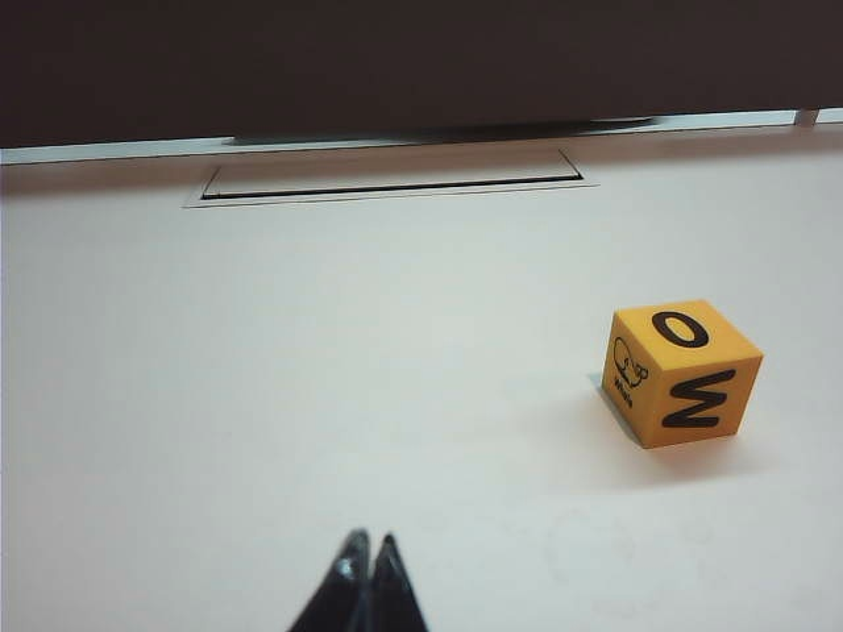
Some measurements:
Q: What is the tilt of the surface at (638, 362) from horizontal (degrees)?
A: 89 deg
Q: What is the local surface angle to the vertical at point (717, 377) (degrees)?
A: 0 deg
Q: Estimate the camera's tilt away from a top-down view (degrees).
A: 57 deg
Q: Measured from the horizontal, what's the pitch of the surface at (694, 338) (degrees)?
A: 1 deg
